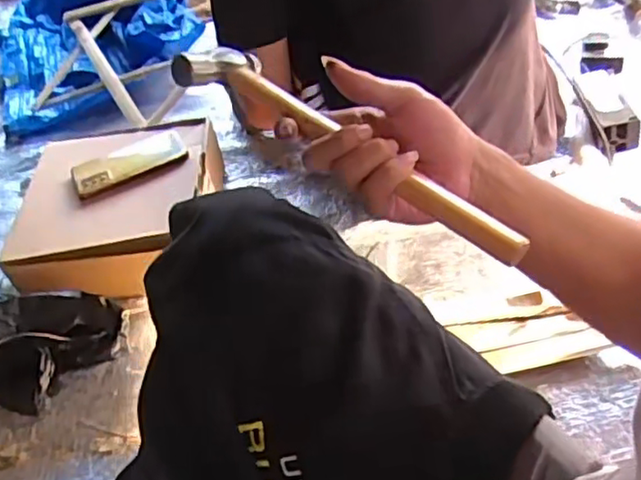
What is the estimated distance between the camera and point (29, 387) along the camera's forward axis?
78.3 cm

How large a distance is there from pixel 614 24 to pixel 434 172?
93.1cm

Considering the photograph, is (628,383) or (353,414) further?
(628,383)

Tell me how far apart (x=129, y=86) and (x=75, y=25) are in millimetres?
219

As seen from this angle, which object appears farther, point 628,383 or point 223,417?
point 628,383

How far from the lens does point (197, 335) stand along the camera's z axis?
1.606ft

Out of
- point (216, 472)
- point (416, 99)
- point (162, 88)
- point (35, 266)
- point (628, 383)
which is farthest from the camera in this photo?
point (162, 88)

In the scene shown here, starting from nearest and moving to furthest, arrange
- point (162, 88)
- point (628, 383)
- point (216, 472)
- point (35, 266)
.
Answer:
1. point (216, 472)
2. point (628, 383)
3. point (35, 266)
4. point (162, 88)

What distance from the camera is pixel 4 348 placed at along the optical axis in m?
0.76

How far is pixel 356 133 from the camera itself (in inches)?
16.20

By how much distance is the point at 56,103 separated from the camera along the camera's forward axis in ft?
3.93

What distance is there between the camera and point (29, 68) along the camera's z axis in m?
1.28

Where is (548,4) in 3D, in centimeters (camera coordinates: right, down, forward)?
(43.8, -45.2, 119.7)

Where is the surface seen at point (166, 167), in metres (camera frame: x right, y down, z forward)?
(-0.217, -0.103, 0.914)

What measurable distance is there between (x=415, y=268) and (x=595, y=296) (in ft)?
1.29

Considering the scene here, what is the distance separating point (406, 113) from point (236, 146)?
687 millimetres

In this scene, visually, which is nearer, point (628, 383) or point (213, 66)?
point (213, 66)

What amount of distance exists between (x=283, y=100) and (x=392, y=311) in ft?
0.58

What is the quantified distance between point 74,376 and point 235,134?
0.49m

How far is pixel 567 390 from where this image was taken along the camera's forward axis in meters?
0.67

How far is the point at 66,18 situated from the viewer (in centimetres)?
127.7

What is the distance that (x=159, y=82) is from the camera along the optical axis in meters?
1.18

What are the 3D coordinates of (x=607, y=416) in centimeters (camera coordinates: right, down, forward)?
(29.0, 17.8, 64.2)
